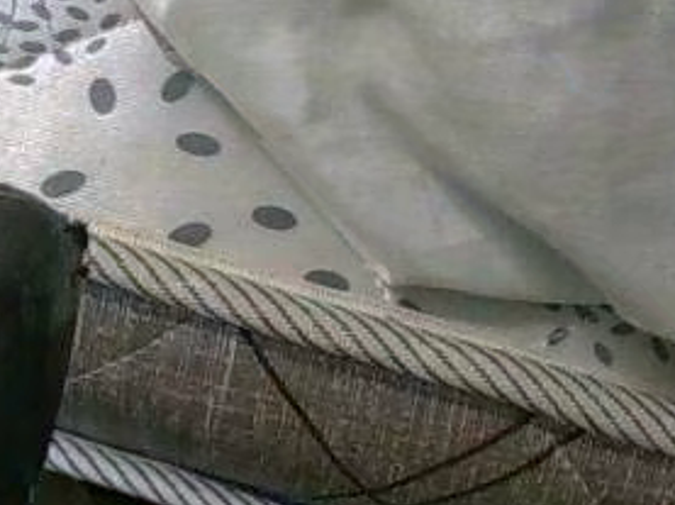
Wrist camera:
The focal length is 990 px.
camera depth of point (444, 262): 19.2 cm
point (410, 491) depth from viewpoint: 21.9 cm
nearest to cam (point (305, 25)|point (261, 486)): Point (305, 25)
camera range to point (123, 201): 20.3 cm
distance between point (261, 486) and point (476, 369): 6.6 cm
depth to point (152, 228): 20.3 cm
